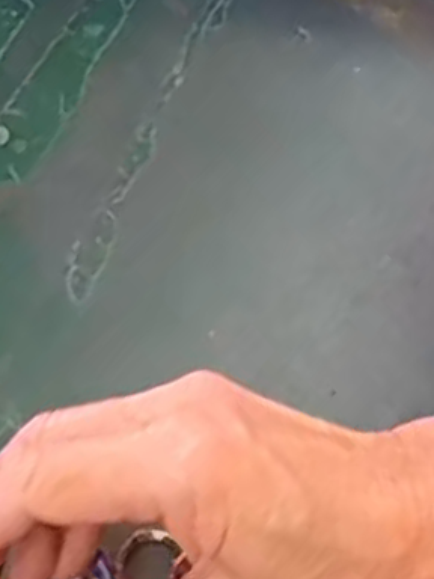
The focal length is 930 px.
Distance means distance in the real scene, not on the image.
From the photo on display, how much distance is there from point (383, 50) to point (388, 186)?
77mm

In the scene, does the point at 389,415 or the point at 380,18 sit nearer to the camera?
the point at 389,415

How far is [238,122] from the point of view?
1.450 ft

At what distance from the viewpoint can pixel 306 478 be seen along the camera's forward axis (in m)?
0.258

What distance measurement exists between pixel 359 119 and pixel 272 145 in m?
0.045

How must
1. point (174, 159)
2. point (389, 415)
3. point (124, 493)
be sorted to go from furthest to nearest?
point (174, 159), point (389, 415), point (124, 493)

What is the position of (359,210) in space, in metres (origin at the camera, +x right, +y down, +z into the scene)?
(0.066, -0.036, 0.422)

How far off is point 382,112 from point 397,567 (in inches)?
9.71

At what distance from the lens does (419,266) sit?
41.2cm

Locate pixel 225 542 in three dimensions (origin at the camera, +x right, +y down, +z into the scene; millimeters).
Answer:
(3, 66, 252)

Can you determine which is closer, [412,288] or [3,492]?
[3,492]

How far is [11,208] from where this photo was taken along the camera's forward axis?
16.73 inches

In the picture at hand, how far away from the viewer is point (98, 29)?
1.516 ft

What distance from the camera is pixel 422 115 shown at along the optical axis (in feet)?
1.441

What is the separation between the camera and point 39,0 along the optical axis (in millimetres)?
471

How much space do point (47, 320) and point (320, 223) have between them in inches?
5.00

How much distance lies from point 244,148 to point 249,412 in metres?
0.198

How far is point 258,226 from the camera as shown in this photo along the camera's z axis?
42.1 centimetres

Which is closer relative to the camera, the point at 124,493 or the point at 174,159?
the point at 124,493

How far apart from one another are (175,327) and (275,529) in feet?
0.543

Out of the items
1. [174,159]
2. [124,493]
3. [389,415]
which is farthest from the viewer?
[174,159]

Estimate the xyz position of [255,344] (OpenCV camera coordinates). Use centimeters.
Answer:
(1.7, 2.3, 39.9)

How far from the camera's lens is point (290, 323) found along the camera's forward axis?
15.87 inches
